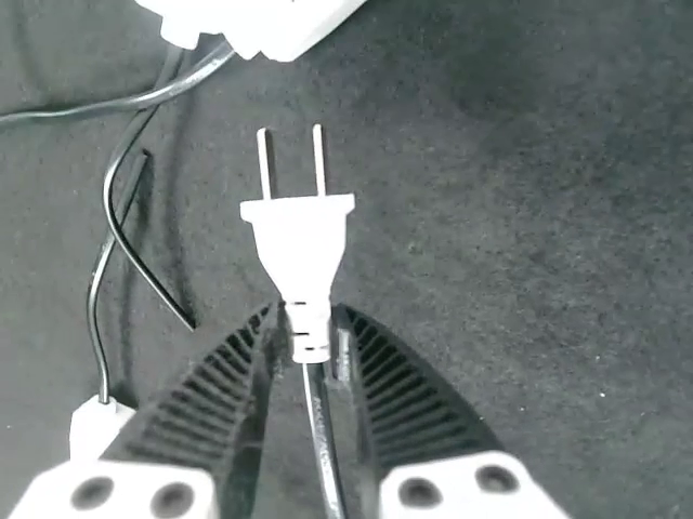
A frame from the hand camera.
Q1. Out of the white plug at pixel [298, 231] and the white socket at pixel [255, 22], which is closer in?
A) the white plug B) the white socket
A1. A

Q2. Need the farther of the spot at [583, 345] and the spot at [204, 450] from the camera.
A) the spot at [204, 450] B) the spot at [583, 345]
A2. B

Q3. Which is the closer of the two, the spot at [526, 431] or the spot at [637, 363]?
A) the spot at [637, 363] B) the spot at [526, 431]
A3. A

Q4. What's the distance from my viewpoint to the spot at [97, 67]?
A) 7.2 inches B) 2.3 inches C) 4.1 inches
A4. A

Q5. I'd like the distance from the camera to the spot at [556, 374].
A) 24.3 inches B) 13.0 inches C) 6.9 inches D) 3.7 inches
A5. C

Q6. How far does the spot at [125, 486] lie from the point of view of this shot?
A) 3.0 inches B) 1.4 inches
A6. A

